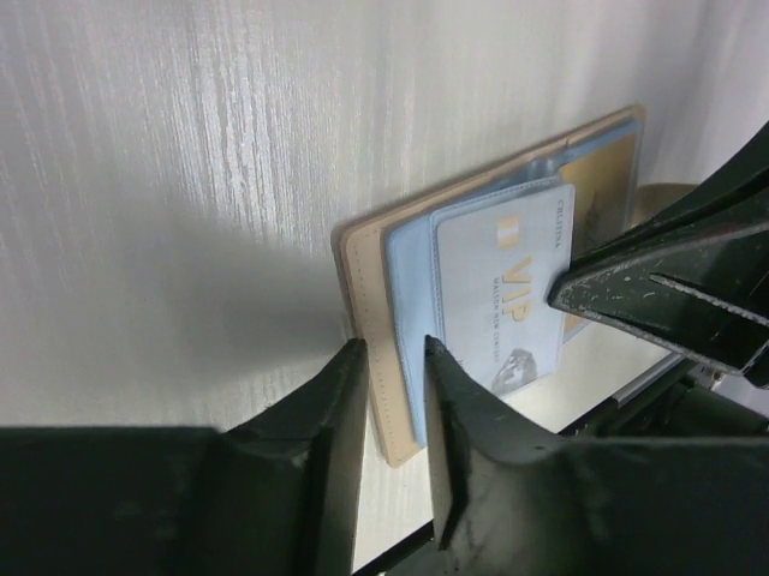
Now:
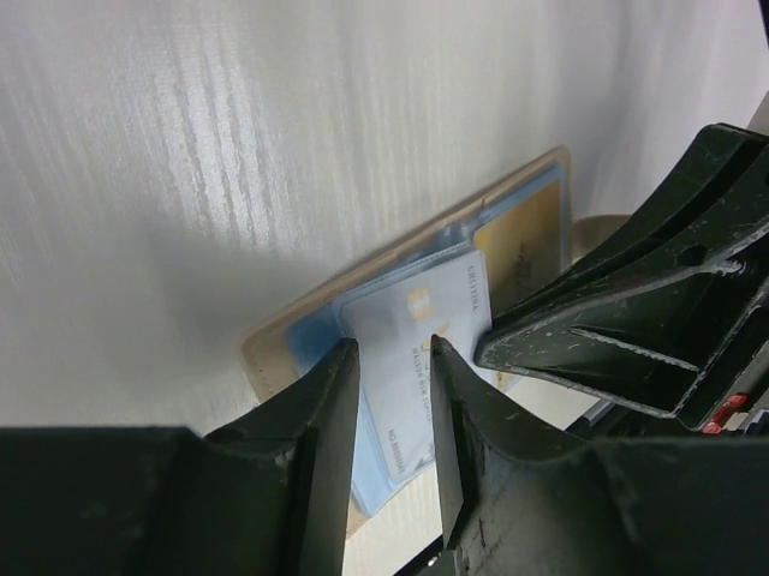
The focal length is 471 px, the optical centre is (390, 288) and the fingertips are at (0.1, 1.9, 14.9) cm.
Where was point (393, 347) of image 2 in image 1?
[476, 273]
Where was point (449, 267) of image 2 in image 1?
[541, 197]
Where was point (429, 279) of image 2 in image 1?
[520, 207]
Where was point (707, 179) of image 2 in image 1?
out of view
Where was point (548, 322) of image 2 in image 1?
[630, 265]
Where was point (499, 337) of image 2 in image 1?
[578, 277]
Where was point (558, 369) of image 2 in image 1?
[629, 317]
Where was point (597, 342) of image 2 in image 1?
[674, 291]
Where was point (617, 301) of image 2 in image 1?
[701, 249]
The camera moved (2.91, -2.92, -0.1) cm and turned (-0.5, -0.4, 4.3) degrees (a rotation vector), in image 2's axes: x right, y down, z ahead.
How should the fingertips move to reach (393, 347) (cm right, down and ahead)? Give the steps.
In image 1: (476, 273)
Lens distortion: small
Without the rotation = (476, 273) rotated by (0.5, 0.4, -4.3) degrees = (478, 262)
Shift in x = 478 − 393 = 85 px
Pixels from centre = 478 − 390 = 88 px
Depth = (focal length × move right − pixels from centre × move ahead) ÷ shift = (471 × 2.91 − 88 × (-0.1)) ÷ 85 = (1370.61 − (-8.8)) ÷ 85 = 1379.41 ÷ 85 = 16.2 cm
Right of the camera = (x − centre x) × depth ÷ focal length = (393 − 390) × 16.2 ÷ 471 = 0.1 cm
Down from the camera = (y − centre y) × depth ÷ focal length = (347 − 288) × 16.2 ÷ 471 = 2.0 cm
Offset = (right, down, depth) − fingertips = (0.1, 2.0, 16.2) − (0.1, 1.9, 14.9) = (0.0, 0.1, 1.3) cm
Between the fingers? maybe
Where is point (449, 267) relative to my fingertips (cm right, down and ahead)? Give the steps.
In image 1: (541, 197)
Lens distortion: small
Without the rotation = (541, 197) rotated by (0.5, 0.4, -4.3) degrees = (537, 181)
Shift in x = 537 − 449 = 88 px
Pixels from centre = 537 − 390 = 147 px
Depth = (focal length × move right − pixels from centre × move ahead) ÷ shift = (471 × 2.91 − 147 × (-0.1)) ÷ 88 = (1370.61 − (-14.7)) ÷ 88 = 1385.31 ÷ 88 = 15.7 cm
Right of the camera = (x − centre x) × depth ÷ focal length = (449 − 390) × 15.7 ÷ 471 = 2.0 cm
Down from the camera = (y − centre y) × depth ÷ focal length = (267 − 288) × 15.7 ÷ 471 = -0.7 cm
Offset = (right, down, depth) − fingertips = (2.0, -0.7, 15.7) − (0.1, 1.9, 14.9) = (1.9, -2.6, 0.8) cm
Between the fingers? no
